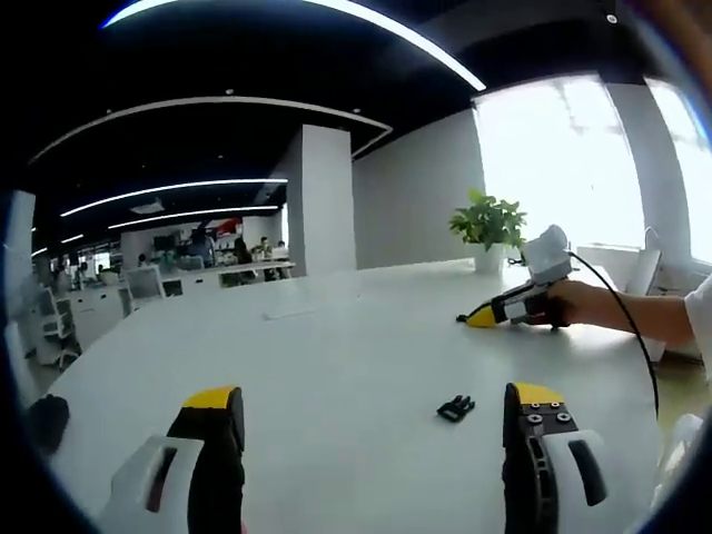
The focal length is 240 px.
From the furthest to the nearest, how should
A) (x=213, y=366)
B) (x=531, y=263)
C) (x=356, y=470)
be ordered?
1. (x=531, y=263)
2. (x=213, y=366)
3. (x=356, y=470)

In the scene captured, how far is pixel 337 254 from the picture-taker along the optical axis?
10.450 ft

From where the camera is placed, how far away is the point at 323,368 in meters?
0.238

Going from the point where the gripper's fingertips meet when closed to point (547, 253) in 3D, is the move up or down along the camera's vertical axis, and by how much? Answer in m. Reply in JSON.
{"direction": "up", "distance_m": 0.087}

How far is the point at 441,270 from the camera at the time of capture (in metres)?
1.004

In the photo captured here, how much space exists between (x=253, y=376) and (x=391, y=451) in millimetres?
163

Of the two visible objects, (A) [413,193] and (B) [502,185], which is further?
(A) [413,193]

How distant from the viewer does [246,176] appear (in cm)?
403.4

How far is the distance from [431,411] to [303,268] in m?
2.987

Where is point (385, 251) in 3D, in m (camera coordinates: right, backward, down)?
(0.295, -3.598, -0.427)

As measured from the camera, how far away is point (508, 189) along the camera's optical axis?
203.6 centimetres

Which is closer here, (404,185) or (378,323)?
(378,323)

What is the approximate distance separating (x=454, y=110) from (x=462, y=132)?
15.25 inches

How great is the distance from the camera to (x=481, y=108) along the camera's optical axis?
1.992m

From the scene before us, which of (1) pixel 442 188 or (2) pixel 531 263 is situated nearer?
(2) pixel 531 263

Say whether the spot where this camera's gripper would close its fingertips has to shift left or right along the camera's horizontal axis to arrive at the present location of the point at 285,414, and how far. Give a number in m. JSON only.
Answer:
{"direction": "left", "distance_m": 0.063}

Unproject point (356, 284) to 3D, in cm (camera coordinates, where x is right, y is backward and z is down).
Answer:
(-3.1, -76.1, 1.4)

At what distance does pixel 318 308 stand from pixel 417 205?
9.250 ft

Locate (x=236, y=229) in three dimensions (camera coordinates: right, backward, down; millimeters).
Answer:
(-2979, -4746, -1151)

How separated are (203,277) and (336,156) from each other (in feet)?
7.740

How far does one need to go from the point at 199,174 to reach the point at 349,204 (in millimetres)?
3200

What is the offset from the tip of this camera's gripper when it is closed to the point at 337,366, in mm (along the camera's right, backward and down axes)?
(-29, -121, 44)

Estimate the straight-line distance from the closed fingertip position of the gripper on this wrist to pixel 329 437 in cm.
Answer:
6.6

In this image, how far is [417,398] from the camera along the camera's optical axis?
18.0 centimetres

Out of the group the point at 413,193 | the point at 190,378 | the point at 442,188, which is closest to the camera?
the point at 190,378

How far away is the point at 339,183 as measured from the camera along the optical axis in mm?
3087

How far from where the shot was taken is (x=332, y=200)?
3.048 metres
